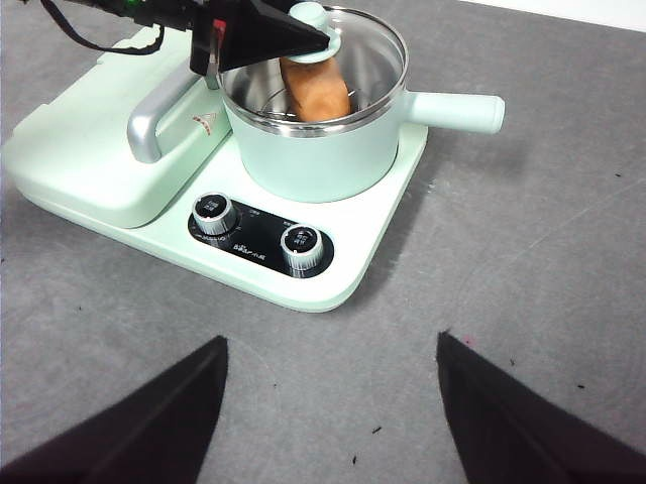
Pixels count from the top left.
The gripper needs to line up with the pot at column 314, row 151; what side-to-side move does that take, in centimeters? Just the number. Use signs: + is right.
-1.3

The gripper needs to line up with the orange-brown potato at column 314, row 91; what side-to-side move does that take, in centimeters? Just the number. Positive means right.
-1.4

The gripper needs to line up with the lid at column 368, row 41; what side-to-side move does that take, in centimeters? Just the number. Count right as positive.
3.4

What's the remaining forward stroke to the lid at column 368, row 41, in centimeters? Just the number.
34.1

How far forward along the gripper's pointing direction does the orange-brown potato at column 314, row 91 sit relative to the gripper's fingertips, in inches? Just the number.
11.5

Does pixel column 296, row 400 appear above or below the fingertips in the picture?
Below

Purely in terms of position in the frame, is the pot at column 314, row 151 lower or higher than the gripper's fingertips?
Higher

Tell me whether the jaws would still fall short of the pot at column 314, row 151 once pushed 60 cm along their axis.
Nope

